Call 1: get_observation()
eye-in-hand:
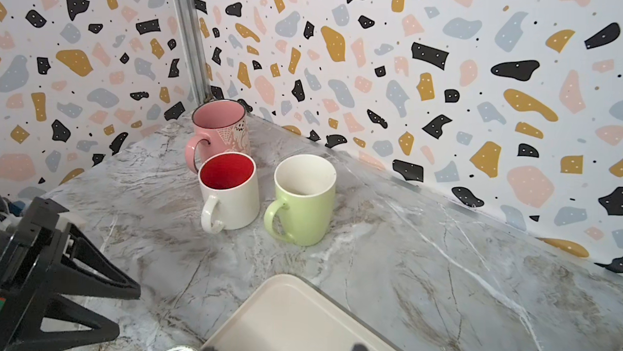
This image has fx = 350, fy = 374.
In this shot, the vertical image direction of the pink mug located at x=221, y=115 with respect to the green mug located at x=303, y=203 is up.
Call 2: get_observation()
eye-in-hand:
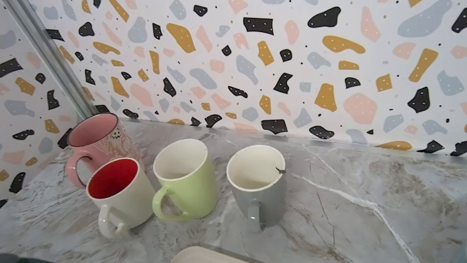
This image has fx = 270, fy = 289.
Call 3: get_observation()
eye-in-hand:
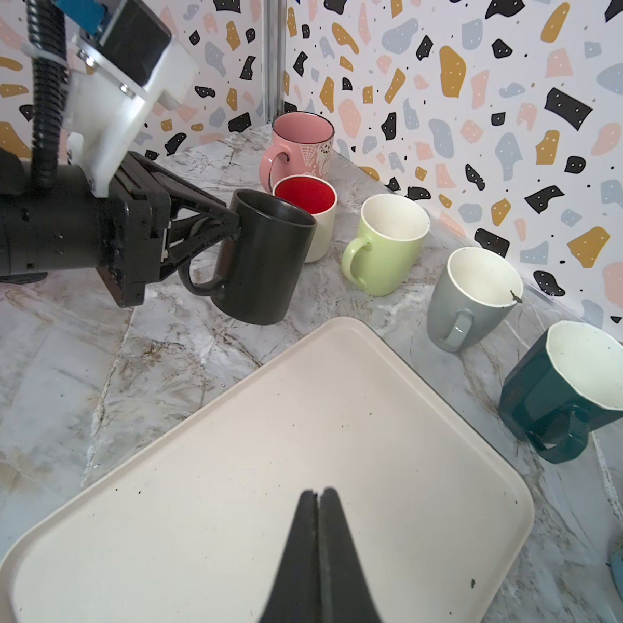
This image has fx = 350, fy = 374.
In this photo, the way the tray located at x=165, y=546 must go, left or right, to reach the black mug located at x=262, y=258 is right.
